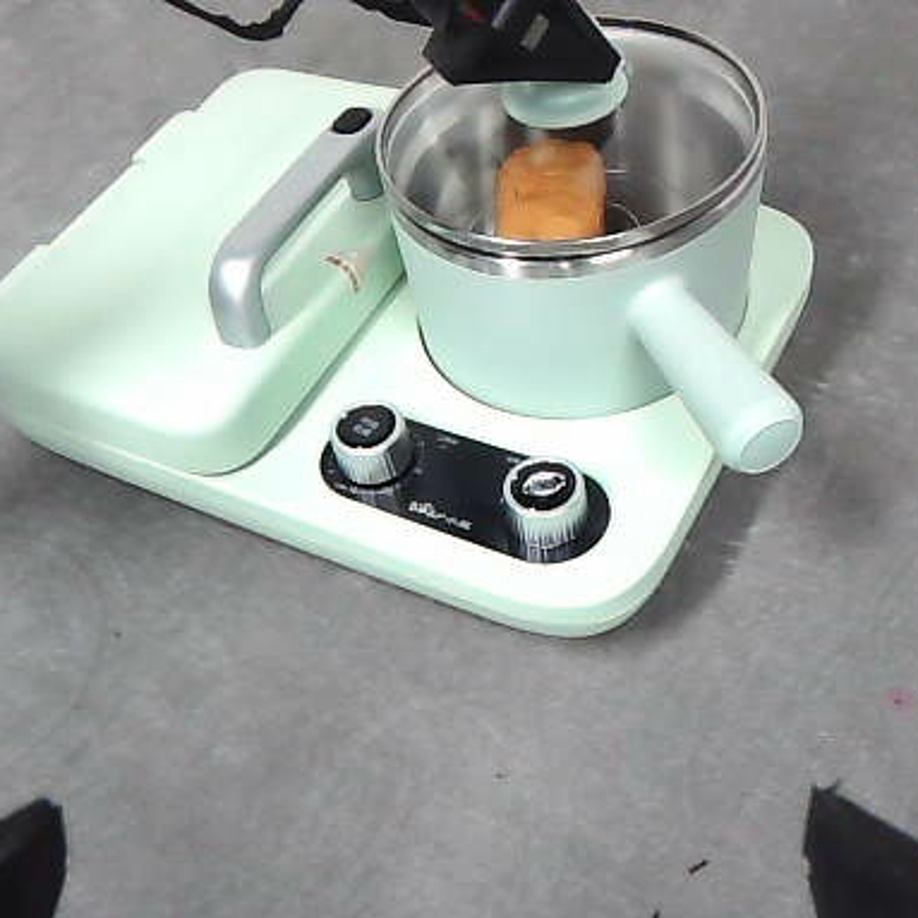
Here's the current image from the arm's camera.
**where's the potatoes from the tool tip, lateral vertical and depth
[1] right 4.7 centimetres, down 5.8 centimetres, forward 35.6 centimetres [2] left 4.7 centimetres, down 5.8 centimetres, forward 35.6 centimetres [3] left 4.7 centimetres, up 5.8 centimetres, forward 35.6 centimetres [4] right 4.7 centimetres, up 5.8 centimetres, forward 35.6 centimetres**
[4]

